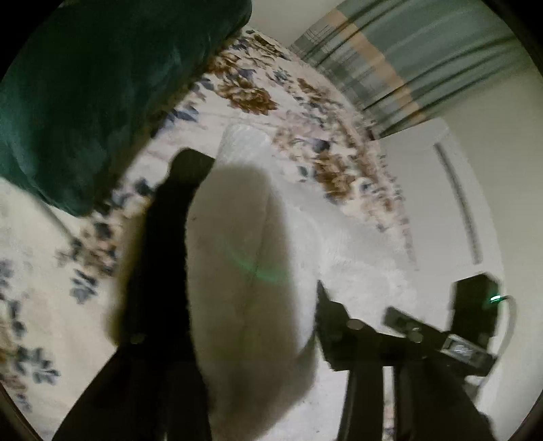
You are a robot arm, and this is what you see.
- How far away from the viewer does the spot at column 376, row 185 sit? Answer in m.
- ~0.651 meters
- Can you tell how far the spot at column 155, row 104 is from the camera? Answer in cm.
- ~19.6 centimeters
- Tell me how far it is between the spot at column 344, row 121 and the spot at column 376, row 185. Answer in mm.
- ~271 millimeters
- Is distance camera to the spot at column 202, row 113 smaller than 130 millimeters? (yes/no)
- No
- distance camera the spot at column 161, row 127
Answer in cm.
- ~25.3 centimeters
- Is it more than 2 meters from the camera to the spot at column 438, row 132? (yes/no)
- No
